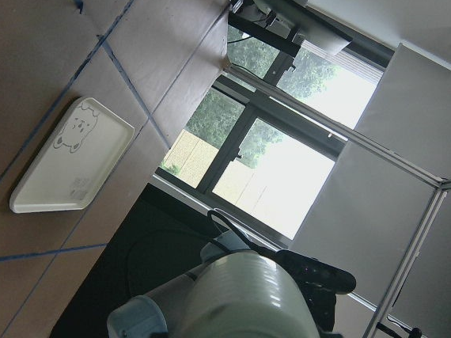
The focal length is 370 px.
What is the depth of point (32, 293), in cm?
87.5
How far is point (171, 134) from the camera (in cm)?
125.7
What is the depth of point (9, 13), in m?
0.39
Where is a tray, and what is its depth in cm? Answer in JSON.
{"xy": [65, 177], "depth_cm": 70.2}
